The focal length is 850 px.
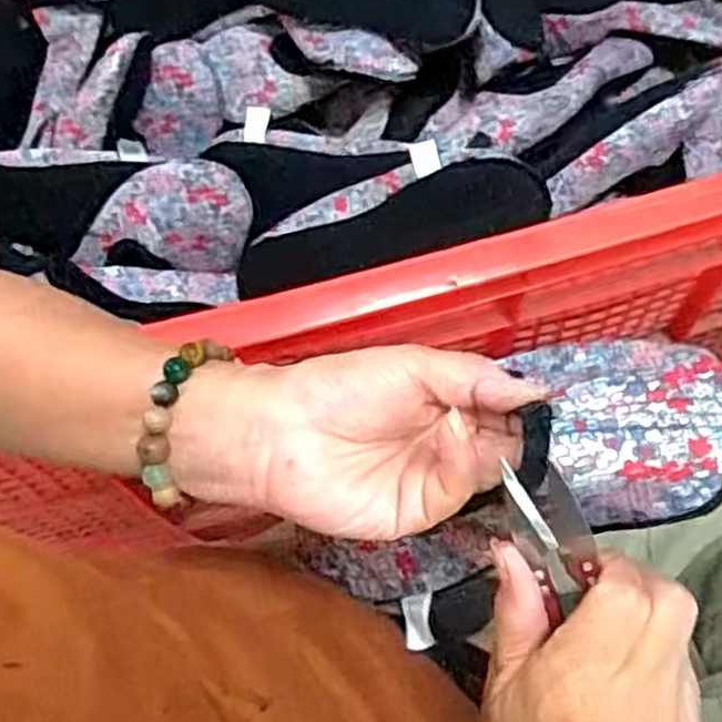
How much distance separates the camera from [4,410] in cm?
34.4

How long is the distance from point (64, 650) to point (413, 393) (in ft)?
0.45

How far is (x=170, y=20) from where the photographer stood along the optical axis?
84.4 cm

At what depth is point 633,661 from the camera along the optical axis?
0.28m

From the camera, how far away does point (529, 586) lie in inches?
11.57

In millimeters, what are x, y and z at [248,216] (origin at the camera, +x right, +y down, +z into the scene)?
(-89, -120, 726)

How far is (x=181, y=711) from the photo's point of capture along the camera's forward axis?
10.32 inches

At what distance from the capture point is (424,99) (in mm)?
805

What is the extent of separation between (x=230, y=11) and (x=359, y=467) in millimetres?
660

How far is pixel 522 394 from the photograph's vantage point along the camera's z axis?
1.025ft

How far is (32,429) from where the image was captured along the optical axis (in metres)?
0.34

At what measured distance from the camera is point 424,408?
31.3 centimetres

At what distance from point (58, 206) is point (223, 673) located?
1.825ft

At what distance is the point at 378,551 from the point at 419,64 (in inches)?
20.40

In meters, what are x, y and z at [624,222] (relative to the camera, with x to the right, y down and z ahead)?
(0.143, -0.074, 0.441)

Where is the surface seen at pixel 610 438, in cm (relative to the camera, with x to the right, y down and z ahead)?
(8.5, 2.7, 27.8)
